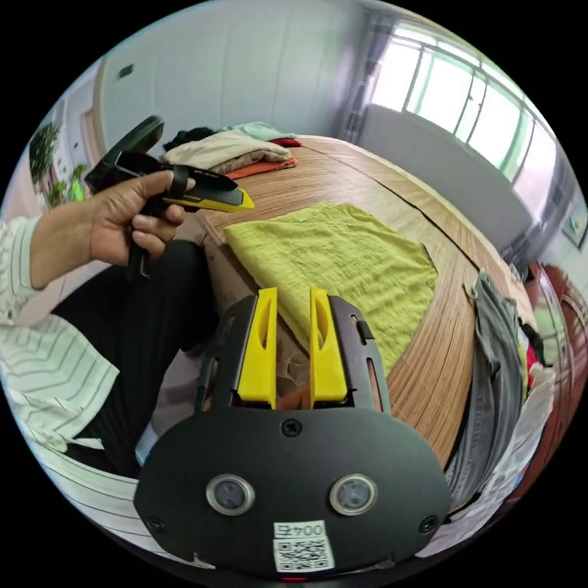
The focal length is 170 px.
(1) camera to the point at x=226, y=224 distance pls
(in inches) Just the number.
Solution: 12.2
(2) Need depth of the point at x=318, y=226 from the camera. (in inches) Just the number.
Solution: 12.3
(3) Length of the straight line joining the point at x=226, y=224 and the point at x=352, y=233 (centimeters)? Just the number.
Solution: 25.7
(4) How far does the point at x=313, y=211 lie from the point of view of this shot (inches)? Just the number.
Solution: 13.9
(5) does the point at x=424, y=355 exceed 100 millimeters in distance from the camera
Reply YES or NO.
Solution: YES
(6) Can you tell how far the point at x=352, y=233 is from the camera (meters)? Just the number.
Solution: 0.323
